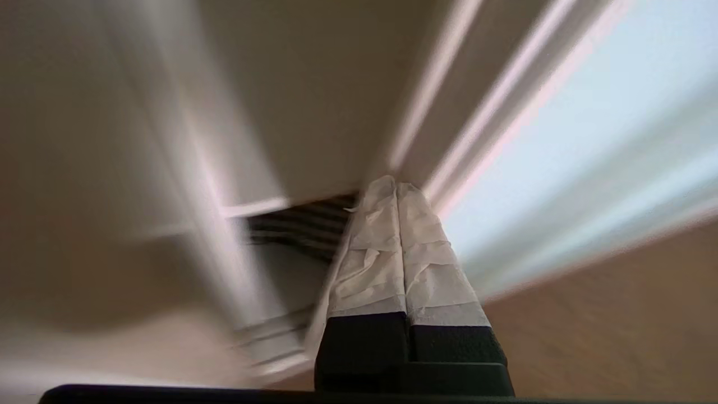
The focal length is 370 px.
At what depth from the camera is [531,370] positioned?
2.697 ft

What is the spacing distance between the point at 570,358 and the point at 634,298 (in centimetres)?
28.9

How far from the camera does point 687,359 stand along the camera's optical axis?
2.991 feet

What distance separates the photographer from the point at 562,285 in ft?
3.088

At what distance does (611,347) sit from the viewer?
34.89 inches

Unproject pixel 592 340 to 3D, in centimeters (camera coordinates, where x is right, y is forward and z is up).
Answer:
(57.6, 88.5, -33.2)

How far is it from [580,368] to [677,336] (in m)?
0.327

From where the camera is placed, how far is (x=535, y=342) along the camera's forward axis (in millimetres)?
856

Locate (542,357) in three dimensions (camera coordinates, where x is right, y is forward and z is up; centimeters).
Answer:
(42.9, 84.1, -35.4)

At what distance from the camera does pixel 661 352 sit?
0.906m

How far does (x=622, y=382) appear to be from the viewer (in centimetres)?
84.8

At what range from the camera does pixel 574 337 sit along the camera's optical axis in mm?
880

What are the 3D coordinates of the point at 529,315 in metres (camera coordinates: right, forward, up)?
(0.419, 0.887, -0.268)

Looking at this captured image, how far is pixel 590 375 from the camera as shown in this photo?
0.842 metres
